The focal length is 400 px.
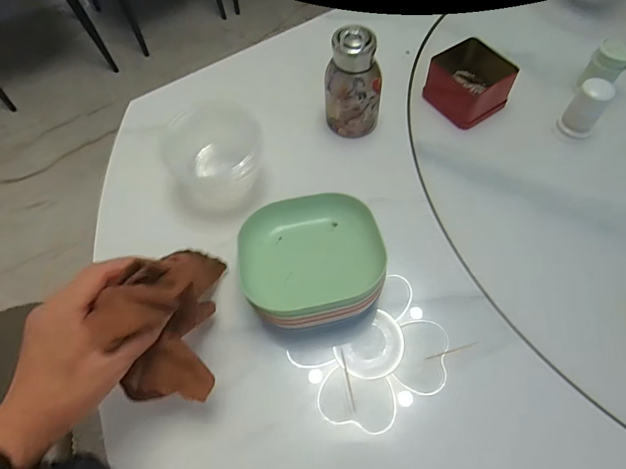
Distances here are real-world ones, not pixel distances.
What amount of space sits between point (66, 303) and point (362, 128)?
380 mm

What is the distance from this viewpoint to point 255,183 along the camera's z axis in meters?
0.502

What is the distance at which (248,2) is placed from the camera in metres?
1.821

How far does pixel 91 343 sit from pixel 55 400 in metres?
0.037

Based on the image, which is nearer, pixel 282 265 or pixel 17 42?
pixel 282 265

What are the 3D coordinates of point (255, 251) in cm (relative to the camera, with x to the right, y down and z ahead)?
(-6.0, 1.9, 43.8)

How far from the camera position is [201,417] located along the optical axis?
1.277ft

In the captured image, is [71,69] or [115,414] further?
[71,69]

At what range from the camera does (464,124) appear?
538mm

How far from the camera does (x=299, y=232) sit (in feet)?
1.454

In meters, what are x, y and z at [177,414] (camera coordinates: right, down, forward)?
(-0.124, 0.168, 0.387)

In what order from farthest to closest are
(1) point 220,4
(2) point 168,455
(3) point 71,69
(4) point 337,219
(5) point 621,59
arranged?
(1) point 220,4, (3) point 71,69, (5) point 621,59, (4) point 337,219, (2) point 168,455

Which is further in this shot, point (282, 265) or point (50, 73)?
point (50, 73)

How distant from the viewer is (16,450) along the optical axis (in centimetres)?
25.6

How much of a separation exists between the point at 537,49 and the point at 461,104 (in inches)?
15.59

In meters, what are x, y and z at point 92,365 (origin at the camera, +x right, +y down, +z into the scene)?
(-0.143, 0.086, 0.277)

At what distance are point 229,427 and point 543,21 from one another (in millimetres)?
879

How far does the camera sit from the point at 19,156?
1411 mm

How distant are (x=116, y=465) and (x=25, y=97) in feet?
5.381

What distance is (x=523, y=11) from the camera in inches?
30.32

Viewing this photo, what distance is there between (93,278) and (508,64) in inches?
21.49

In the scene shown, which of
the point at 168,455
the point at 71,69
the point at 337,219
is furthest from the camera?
the point at 71,69

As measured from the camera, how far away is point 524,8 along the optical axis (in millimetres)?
768
